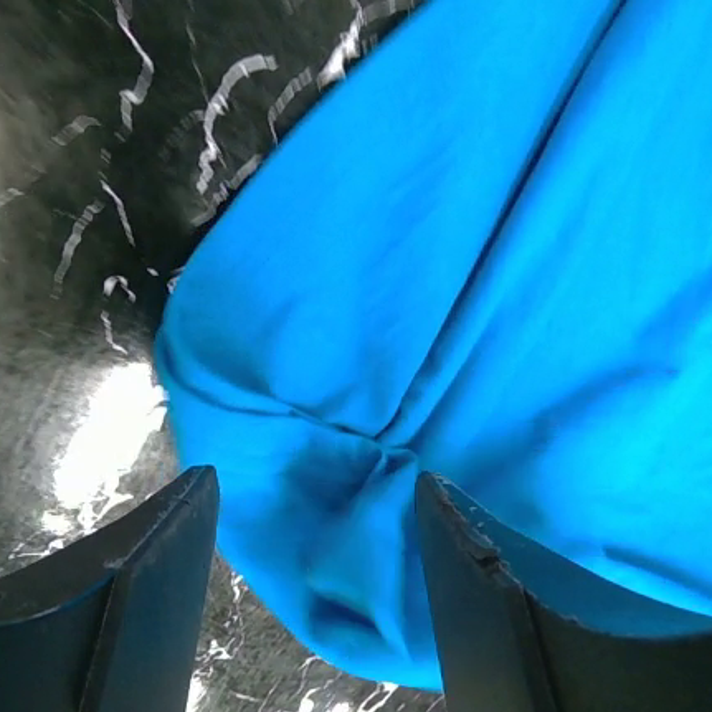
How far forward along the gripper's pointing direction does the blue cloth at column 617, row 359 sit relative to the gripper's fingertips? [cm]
7.2 cm
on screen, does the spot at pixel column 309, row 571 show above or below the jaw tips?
below
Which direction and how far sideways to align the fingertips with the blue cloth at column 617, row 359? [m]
0.101 m right
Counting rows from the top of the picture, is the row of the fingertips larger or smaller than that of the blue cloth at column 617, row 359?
larger
